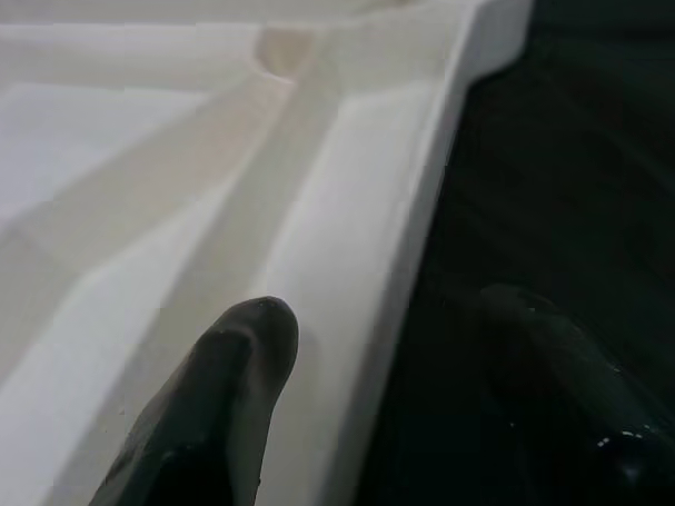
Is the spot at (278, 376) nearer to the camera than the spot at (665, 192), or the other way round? the spot at (278, 376)
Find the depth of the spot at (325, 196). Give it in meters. around 0.161 meters
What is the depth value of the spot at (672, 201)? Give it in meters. around 0.140 meters
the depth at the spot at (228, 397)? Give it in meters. around 0.064 meters
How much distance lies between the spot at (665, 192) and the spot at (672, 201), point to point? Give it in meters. around 0.004 meters
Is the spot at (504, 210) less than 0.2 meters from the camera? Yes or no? yes
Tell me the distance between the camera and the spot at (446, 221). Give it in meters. around 0.145 meters
